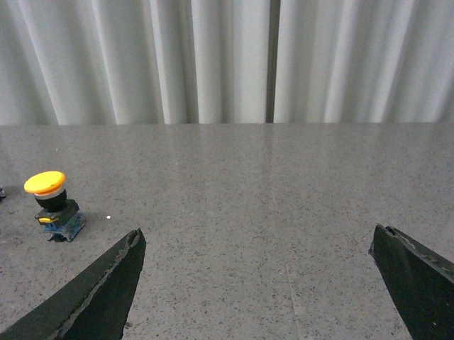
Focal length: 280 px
Along where the gripper points, the separation between its tips and the yellow cap at (45, 183) is 17.2 cm.
The yellow cap at (45, 183) lies to the gripper's left.
